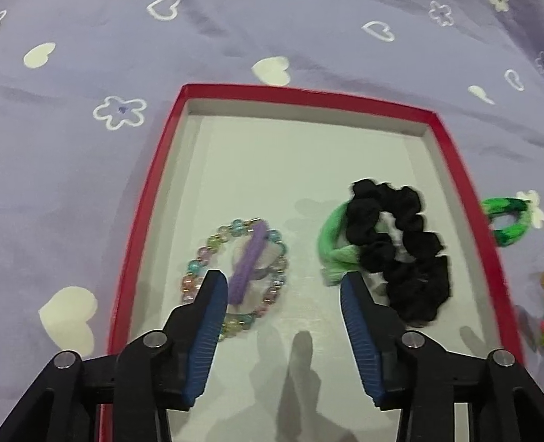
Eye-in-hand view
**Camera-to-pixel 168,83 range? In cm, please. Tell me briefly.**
The camera's distance to pixel 168,83 comes out to 23.8 centimeters.

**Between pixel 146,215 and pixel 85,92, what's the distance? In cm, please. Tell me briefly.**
distance from pixel 146,215 to pixel 85,92 is roughly 14.2 centimeters

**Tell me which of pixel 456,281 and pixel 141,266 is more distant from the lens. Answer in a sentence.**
Given pixel 456,281 and pixel 141,266, the farther one from the lens is pixel 456,281.

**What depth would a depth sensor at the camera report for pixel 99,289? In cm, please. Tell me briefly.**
From the lens, pixel 99,289 is about 15.3 centimeters away.

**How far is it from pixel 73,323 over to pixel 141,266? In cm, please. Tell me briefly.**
The 3D distance between pixel 73,323 and pixel 141,266 comes to 5.2 centimeters.

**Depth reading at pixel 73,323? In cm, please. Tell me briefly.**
Pixel 73,323 sits 14.0 centimeters from the camera.

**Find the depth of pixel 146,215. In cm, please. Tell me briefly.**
Looking through the camera, pixel 146,215 is about 16.6 centimeters away.

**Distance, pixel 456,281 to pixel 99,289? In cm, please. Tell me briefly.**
The straight-line distance between pixel 456,281 and pixel 99,289 is 21.7 centimeters.

